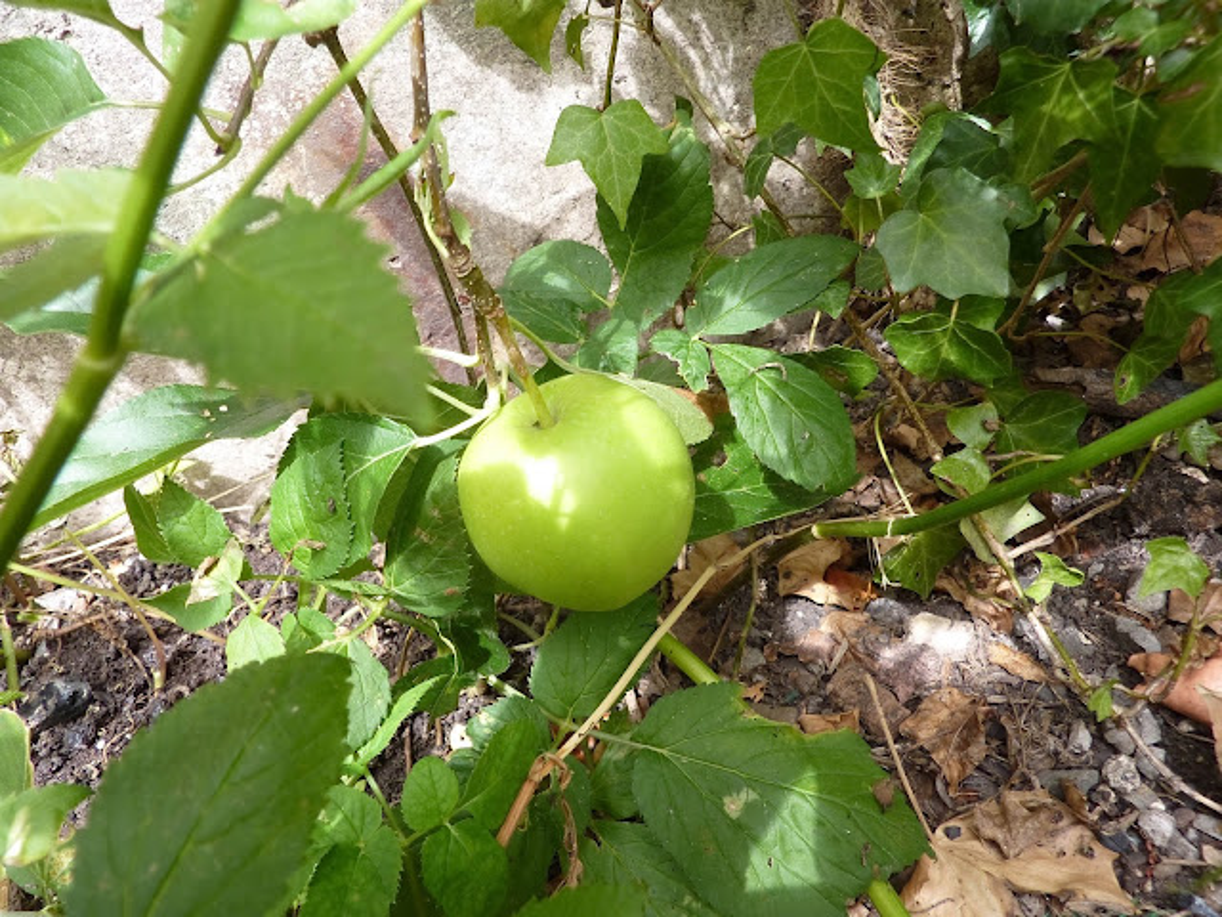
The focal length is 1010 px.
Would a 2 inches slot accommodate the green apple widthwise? Nope
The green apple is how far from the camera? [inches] 12.2 inches
